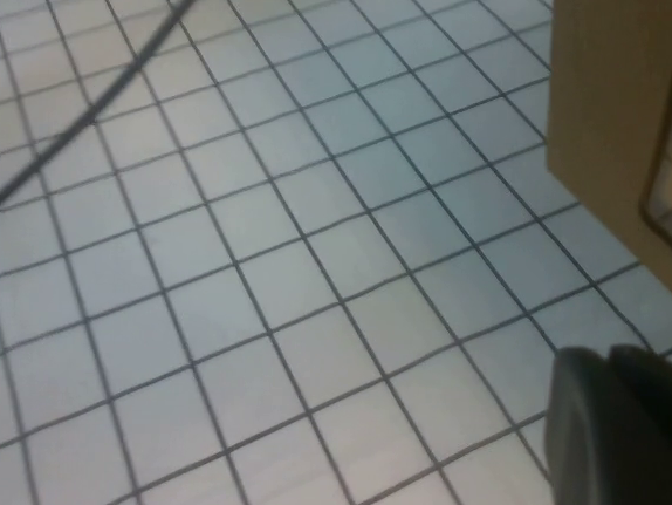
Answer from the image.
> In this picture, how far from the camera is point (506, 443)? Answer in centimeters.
Approx. 31.1 centimeters.
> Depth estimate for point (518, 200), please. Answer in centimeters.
Approx. 40.1 centimeters.
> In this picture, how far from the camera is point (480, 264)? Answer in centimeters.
Approx. 37.4 centimeters.
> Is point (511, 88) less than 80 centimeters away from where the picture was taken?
Yes.
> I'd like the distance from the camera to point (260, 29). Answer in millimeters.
Approx. 509 millimeters.
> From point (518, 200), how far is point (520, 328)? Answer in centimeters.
Approx. 8.6 centimeters.
